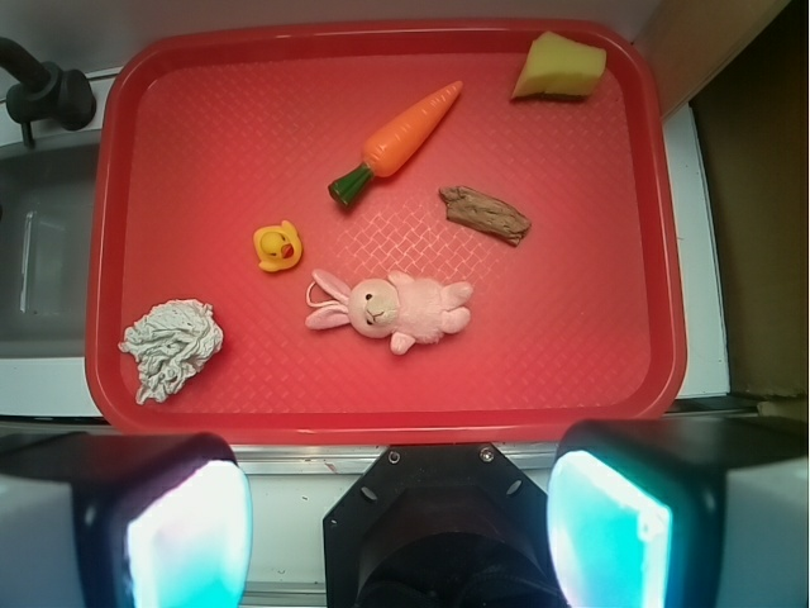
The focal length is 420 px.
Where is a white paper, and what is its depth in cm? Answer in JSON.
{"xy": [172, 346], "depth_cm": 27.7}
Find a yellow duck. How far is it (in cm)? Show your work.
Location: (276, 245)
Edges: (271, 226), (284, 270)
Size in the image = √((284 − 271)² + (270 − 226)²) = 46 px
Real size ≈ 3.2 cm
Distance from the camera = focal length × real size / size in the image = 420 × 3.2 / 46 = 29.2 cm
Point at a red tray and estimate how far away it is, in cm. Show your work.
Location: (380, 424)
Edges: (93, 235), (674, 230)
Size in the image = √((674 − 93)² + (235 − 230)²) = 581 px
Real size ≈ 41.5 cm
Distance from the camera = focal length × real size / size in the image = 420 × 41.5 / 581 = 30.0 cm
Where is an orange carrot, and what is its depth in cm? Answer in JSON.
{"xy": [399, 141], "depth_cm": 28.2}
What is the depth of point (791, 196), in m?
0.226
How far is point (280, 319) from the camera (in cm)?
29.5
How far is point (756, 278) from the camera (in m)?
0.261
